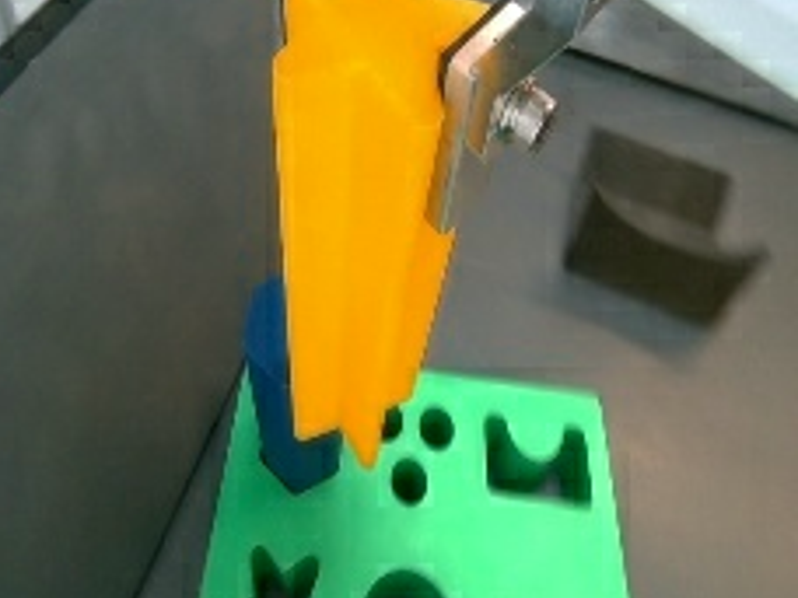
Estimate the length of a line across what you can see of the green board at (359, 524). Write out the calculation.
Actual span: about 22.7 cm
Edge pixels: (218, 524), (614, 524)
Apparent span = 614 - 218 = 396 px
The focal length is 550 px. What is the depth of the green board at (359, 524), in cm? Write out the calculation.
Distance from the camera = focal length * actual span / apparent span = 550 * 22.7 / 396 = 31.5 cm
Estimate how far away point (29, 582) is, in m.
0.296
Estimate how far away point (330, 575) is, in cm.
30.0
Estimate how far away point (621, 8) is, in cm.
57.8
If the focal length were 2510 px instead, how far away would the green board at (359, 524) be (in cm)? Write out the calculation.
Distance from the camera = focal length * actual span / apparent span = 2510 * 22.7 / 396 = 143.9 cm
